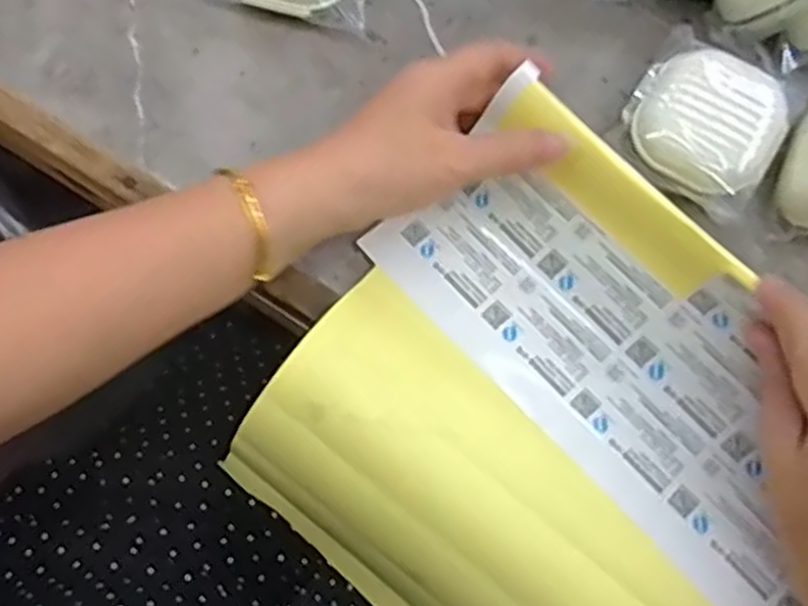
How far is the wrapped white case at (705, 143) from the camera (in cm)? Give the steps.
Edges: (638, 83), (774, 161)
Real span ≈ 8.2 cm
Span in the image = √((774 - 638)² + (161 - 83)²) = 157 px
Focal length ≈ 800 px
Depth = focal length · real span / span in the image = 800 · 8.2 / 157 = 41.8 cm
